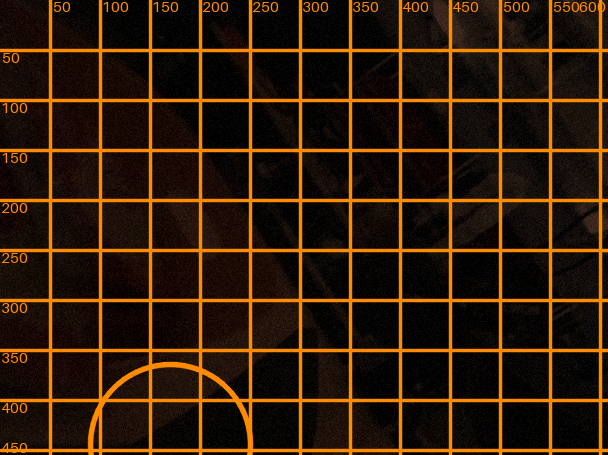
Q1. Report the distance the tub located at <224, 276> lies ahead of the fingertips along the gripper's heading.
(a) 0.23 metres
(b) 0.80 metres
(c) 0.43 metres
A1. a

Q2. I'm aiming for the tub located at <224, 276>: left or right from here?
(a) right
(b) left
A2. b

